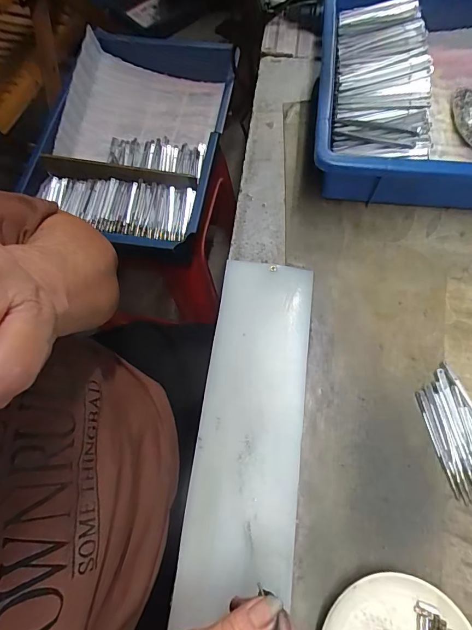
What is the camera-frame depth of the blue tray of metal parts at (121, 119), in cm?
64.5
